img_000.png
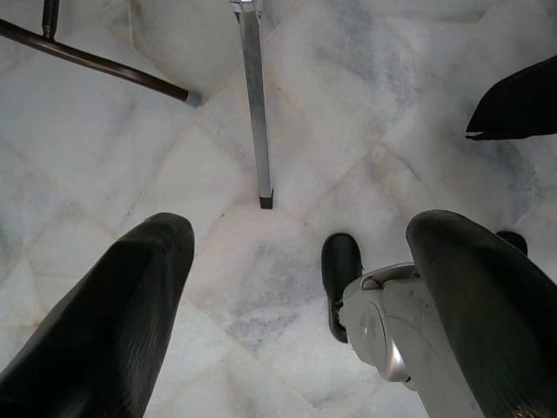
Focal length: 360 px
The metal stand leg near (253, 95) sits 407 mm from the camera.
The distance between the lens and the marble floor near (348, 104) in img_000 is 635 mm.
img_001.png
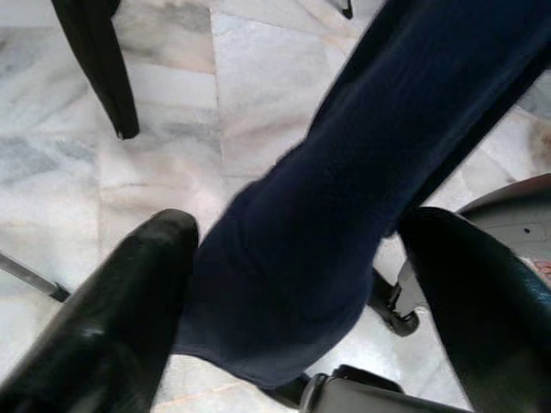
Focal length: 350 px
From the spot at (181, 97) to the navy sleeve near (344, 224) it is 920 mm.
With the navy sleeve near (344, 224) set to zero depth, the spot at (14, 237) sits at 655 mm.
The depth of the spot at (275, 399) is 588 mm.
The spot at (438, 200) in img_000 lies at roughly 632 mm from the camera.
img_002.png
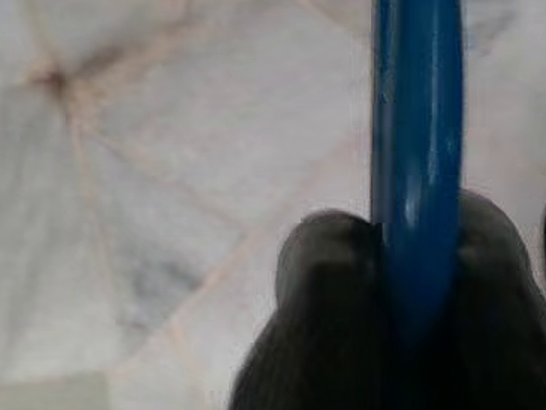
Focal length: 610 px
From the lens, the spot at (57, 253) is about 689 mm away.
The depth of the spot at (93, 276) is 683 mm.
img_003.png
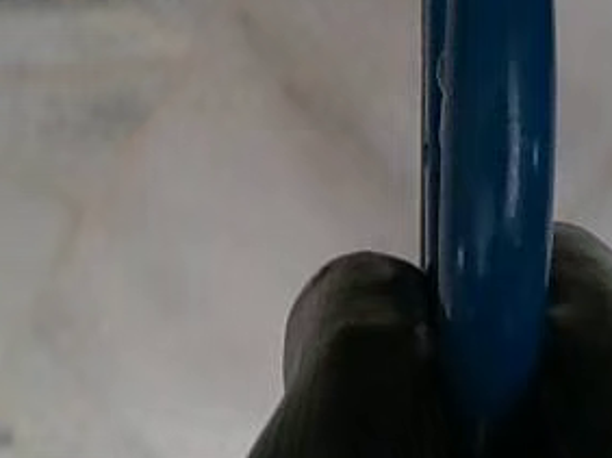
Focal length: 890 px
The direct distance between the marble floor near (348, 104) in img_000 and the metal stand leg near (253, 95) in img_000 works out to 280 mm.
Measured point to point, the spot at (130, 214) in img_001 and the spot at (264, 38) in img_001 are 633 mm apart.
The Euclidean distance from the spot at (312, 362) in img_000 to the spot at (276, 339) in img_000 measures 79 mm.
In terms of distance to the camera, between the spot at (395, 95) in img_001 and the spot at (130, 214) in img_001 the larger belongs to the spot at (130, 214) in img_001.
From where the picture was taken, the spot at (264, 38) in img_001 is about 1017 mm away.
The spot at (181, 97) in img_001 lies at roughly 906 mm from the camera.
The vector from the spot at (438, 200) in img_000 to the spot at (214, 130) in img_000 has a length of 423 mm.
